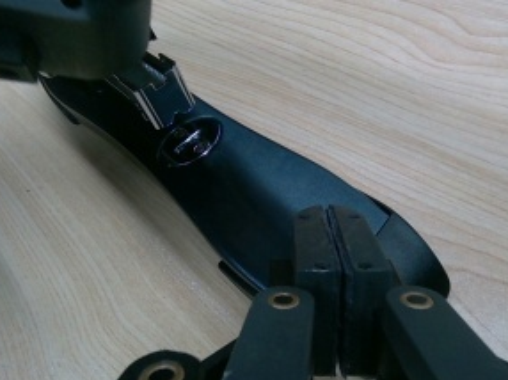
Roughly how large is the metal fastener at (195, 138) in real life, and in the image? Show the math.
True size ≈ 2.7 cm
Opposite edges: (158, 157), (220, 126)
Apparent size = √((220 − 158)² + (157 − 126)²) = 69 px
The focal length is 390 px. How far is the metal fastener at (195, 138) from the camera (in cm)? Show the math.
Distance from the camera = focal length × true size / apparent size = 390 × 2.7 / 69 = 15.3 cm
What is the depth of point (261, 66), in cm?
20.2
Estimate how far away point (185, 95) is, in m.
0.140
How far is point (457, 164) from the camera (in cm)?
14.3
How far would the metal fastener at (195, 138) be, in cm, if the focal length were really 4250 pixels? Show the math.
Distance from the camera = focal length × true size / apparent size = 4250 × 2.7 / 69 = 166.3 cm
